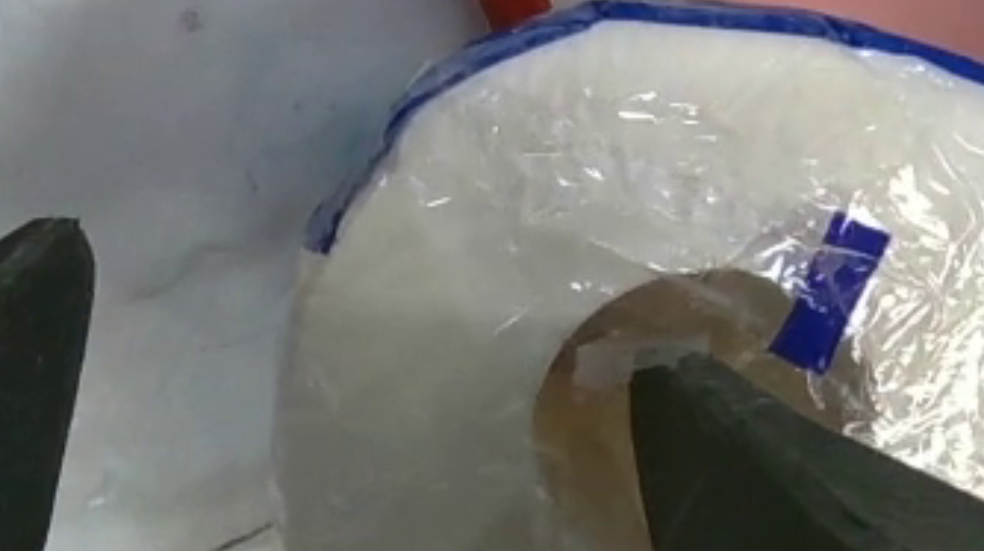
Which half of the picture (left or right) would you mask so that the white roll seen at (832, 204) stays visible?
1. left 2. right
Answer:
1. left
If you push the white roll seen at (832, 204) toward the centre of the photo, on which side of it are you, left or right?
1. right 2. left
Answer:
1. right
